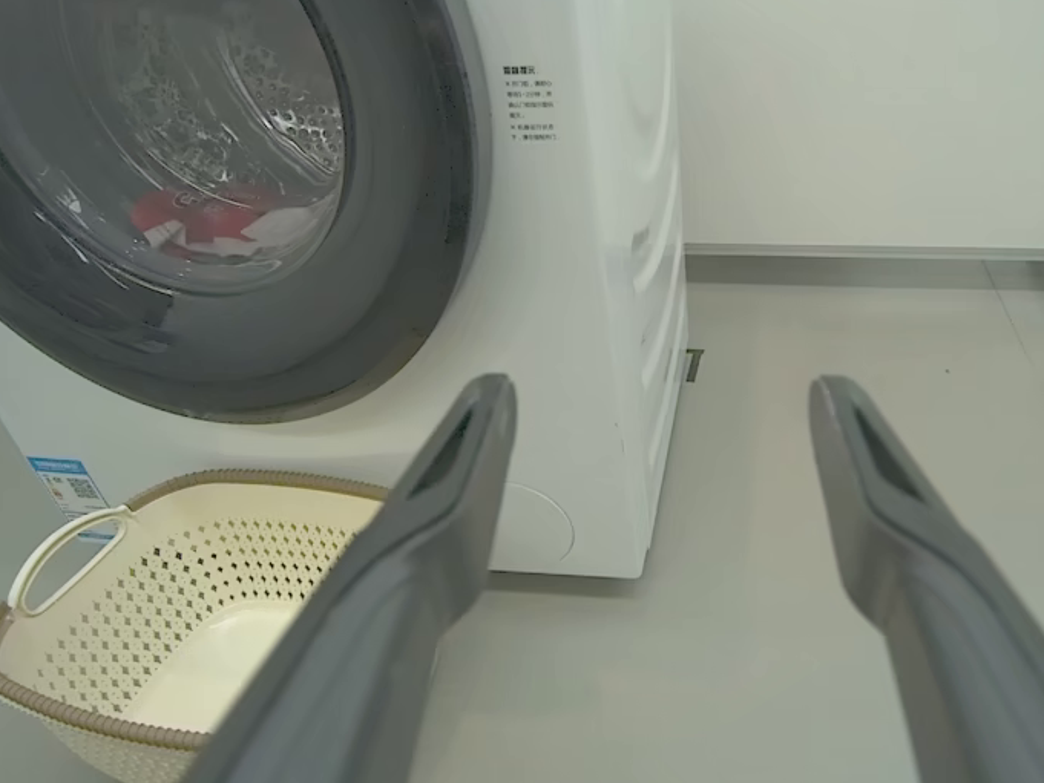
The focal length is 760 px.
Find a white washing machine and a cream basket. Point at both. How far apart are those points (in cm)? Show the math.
White washing machine: at (241, 36), depth: about 48.2 cm
Cream basket: at (124, 661), depth: about 60.1 cm
Difference in the image plane: about 47.6 cm
Depth difference = 60.1 - 48.2 = 11.9 cm
Total distance = sqrt(difference in the image plane^2 + depth difference^2) = sqrt(47.6^2 + 11.9^2) = 49.1 cm
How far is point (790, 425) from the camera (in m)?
0.860
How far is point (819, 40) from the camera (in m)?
0.912
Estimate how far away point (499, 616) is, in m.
0.655
